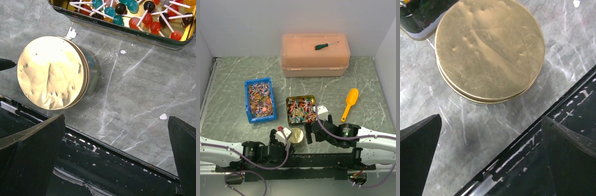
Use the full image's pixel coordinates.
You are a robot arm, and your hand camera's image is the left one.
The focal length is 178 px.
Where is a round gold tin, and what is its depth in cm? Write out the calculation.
Location: (53, 72)
Endpoints: (38, 106), (64, 38)
Size in pixels = sqrt((64 - 38)^2 + (106 - 38)^2) = 73 px
Real size: about 8.3 cm
Distance from the camera = focal length * real size / size in pixels = 178 * 8.3 / 73 = 20.2 cm
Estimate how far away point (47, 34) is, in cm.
26.0
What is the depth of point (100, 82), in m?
0.257
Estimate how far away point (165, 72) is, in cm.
24.2
